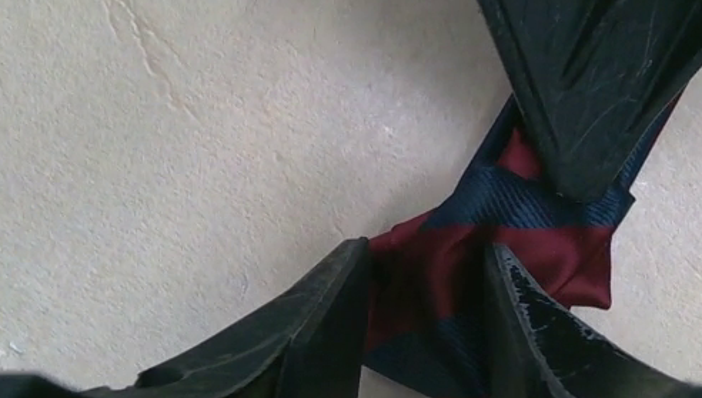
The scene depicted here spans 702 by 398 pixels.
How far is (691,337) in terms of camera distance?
0.553 ft

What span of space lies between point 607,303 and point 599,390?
0.338 feet

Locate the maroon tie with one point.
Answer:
[528, 234]

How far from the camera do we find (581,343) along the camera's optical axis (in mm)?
82

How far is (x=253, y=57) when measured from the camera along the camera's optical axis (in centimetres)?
17.0

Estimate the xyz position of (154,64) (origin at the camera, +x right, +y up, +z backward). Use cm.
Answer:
(-5.1, 3.5, -17.0)

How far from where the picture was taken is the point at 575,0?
0.379 ft

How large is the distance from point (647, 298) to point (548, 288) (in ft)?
0.141

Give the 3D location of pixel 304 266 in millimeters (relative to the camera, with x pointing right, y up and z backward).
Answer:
(-11, -18, -170)

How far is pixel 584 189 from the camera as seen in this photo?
14.2cm

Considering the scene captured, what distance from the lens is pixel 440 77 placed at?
0.556ft

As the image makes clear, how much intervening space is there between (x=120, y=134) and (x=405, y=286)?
0.274ft

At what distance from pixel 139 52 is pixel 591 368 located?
0.142m

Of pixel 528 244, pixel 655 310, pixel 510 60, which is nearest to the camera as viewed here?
pixel 510 60

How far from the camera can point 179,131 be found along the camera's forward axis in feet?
0.558

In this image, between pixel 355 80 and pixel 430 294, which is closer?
pixel 430 294

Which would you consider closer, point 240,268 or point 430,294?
point 430,294

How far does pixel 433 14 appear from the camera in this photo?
169 millimetres
